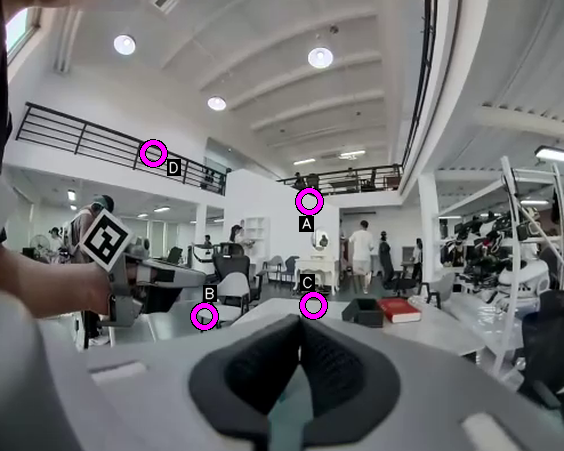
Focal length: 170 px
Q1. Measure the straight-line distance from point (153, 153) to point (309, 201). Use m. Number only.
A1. 4.54

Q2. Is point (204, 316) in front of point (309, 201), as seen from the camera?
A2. Yep.

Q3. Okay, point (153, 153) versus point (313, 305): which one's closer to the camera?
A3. point (313, 305)

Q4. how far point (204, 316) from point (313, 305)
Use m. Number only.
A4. 1.10

